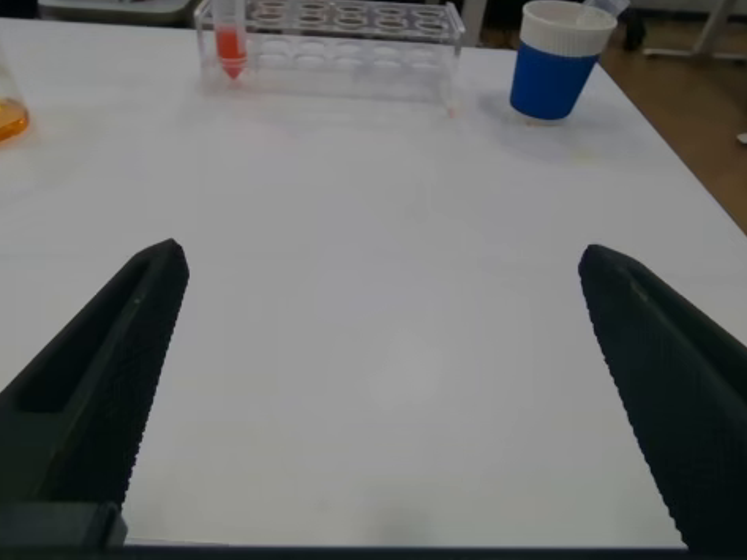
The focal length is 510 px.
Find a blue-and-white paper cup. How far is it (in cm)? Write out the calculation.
Location: (567, 29)
Edge pixels: (516, 55), (593, 67)
Span in the image = sqrt((593 - 516)^2 + (67 - 55)^2) = 78 px
Real span ≈ 6.6 cm
Depth = focal length * real span / span in the image = 510 * 6.6 / 78 = 43.2 cm
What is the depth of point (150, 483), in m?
0.23
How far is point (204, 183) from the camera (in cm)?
39.2
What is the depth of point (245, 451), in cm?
24.0
